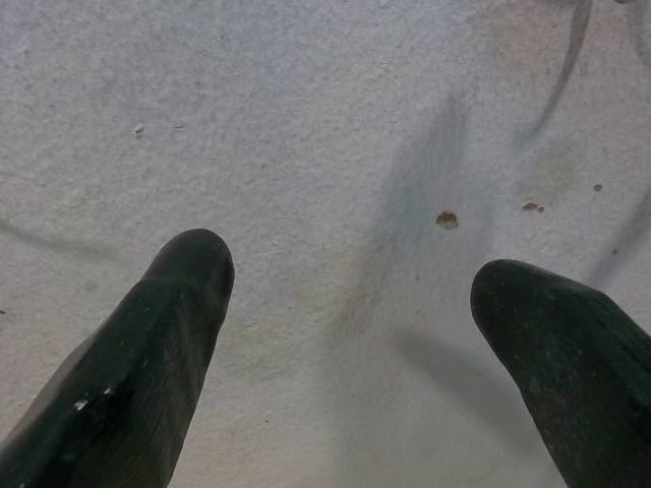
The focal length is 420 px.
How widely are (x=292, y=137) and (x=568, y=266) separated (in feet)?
0.426

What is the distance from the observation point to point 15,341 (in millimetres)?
147

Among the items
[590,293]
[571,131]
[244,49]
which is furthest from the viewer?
[571,131]

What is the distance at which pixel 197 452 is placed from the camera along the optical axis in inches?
7.30

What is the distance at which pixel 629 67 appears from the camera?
142 mm

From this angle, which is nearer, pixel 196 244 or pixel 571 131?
pixel 196 244

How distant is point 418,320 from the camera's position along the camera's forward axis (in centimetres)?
17.5

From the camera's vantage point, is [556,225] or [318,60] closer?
[318,60]

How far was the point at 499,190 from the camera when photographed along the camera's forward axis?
155 millimetres

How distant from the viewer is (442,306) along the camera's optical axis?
174mm

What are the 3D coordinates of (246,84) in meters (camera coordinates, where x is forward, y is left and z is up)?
(0.125, 0.024, 0.048)

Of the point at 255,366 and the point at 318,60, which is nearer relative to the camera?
the point at 318,60

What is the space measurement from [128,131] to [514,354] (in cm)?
12.1

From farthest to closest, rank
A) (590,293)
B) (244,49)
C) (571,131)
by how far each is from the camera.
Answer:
1. (571,131)
2. (244,49)
3. (590,293)

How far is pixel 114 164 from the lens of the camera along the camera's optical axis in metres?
0.128

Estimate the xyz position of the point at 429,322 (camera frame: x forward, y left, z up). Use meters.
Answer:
(0.177, -0.044, -0.035)

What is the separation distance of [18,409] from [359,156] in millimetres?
162

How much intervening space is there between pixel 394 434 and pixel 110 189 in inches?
6.56

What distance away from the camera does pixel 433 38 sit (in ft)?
0.423

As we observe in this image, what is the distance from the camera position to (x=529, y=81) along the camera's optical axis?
0.457 ft

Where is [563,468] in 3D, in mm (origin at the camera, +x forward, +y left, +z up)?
(72, -41, -40)

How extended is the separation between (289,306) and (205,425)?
6.9 centimetres
